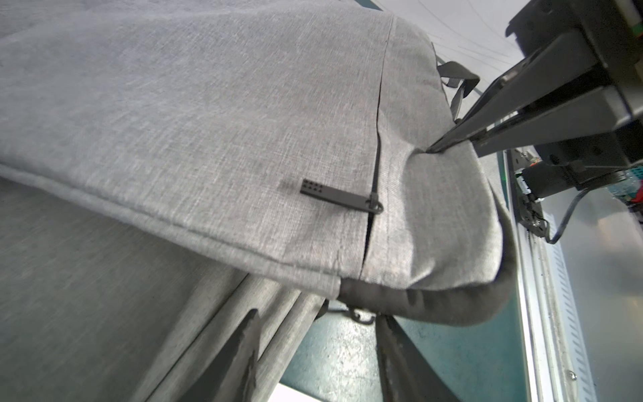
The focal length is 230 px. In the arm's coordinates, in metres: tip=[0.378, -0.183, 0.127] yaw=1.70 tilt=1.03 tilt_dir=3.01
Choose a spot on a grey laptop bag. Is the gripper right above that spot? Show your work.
Grey laptop bag: at (208, 121)
Spot straight below the gripper: (284, 325)
Gap right in the picture: about -0.061 m
Gap up in the picture: about 0.084 m
Picture right, in the arm's axes = (cos(yaw), sin(yaw)) = (cos(1.70), sin(1.70)) = (-0.129, 0.992)
Picture up, in the arm's axes = (-sin(yaw), cos(yaw)) = (-0.992, -0.129)
Move = gap right * picture right + gap up * picture up = -0.061 * (-0.129, 0.992) + 0.084 * (-0.992, -0.129) = (-0.075, -0.071) m
Goal = tip + move = (0.378, -0.183) + (-0.075, -0.071) = (0.303, -0.254) m
Distance to move = sqrt((-0.075)^2 + (-0.071)^2) = 0.103 m
Lined up (within 0.02 m)? 0.103 >= 0.02, so no
